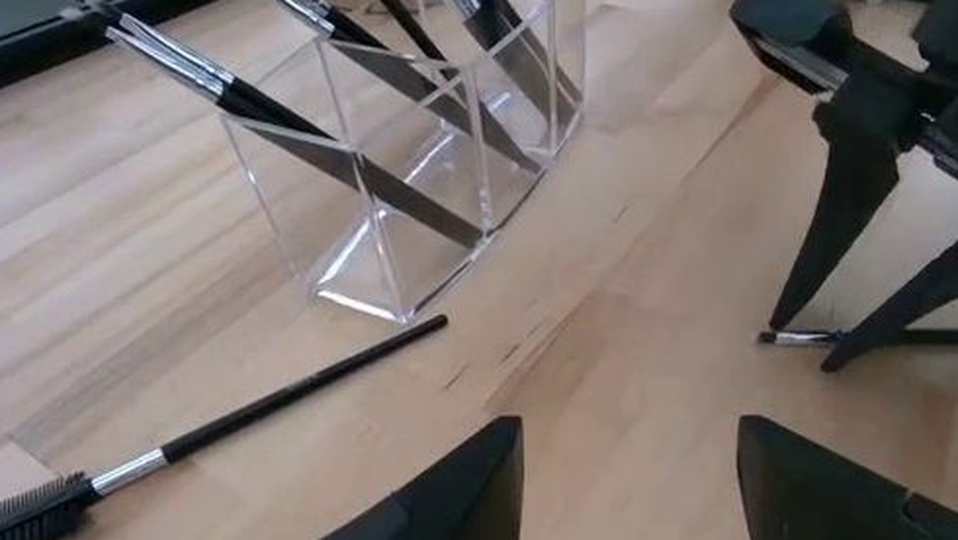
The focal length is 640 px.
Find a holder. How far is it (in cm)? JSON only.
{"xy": [390, 198], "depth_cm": 24.1}
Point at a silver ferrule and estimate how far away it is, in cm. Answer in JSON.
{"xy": [108, 482], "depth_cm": 20.0}
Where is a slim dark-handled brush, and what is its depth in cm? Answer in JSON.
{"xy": [38, 517], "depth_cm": 18.9}
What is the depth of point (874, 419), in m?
0.219
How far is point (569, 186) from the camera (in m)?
0.307
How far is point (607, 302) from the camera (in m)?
0.256
